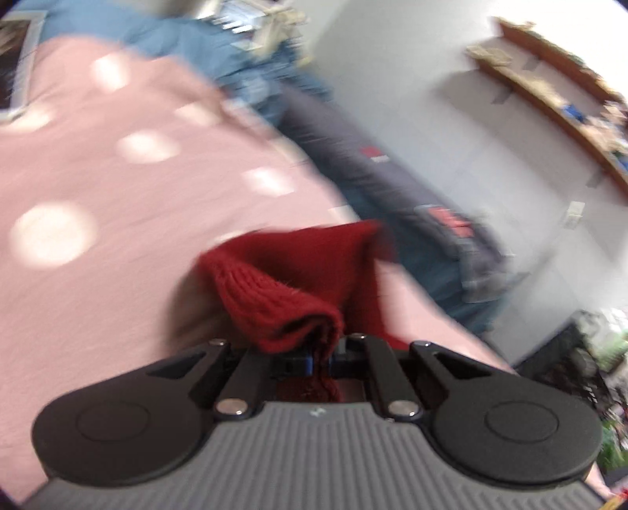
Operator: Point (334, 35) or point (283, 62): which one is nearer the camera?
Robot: Point (283, 62).
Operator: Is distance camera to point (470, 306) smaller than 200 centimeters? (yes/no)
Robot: Yes.
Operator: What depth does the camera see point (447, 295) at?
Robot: About 84.6 centimeters.
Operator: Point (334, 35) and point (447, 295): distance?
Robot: About 226.4 centimeters.
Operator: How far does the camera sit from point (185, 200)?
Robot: About 27.7 centimeters.
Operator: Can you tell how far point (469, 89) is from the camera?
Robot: About 137.7 centimeters.
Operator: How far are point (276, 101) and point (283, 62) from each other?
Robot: About 102.5 centimeters.
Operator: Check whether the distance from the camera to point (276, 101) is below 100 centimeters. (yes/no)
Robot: Yes.
